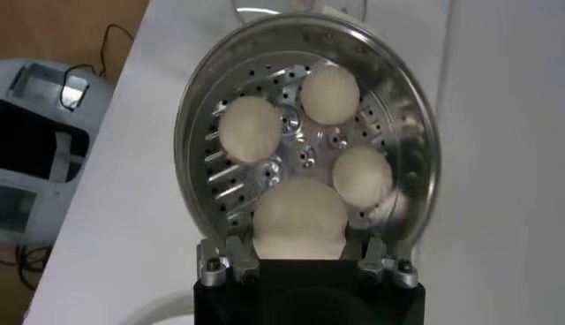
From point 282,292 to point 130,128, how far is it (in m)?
0.44

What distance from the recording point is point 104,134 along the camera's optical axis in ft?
1.54

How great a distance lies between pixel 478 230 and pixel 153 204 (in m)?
0.60

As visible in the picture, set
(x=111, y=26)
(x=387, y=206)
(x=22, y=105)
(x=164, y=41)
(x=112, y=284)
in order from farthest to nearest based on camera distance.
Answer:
1. (x=111, y=26)
2. (x=22, y=105)
3. (x=164, y=41)
4. (x=112, y=284)
5. (x=387, y=206)

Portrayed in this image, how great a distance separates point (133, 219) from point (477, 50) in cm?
75.3

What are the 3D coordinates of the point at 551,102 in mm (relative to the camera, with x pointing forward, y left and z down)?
(647, -592, -140)

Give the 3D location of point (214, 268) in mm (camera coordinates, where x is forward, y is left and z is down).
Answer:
(147, 36, 52)

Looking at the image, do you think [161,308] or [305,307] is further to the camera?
[161,308]

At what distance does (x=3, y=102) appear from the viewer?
73.4 cm

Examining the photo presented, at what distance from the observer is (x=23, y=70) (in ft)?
3.12

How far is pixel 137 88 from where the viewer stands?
0.49 metres

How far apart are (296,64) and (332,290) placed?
319 millimetres

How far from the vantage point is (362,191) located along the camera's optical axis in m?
0.35

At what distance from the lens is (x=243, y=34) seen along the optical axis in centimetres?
31.1

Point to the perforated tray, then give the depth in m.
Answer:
[305, 158], 0.375 m

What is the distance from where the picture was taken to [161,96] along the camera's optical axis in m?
0.50

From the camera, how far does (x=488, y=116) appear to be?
61.2cm

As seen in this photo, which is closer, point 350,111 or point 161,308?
point 350,111
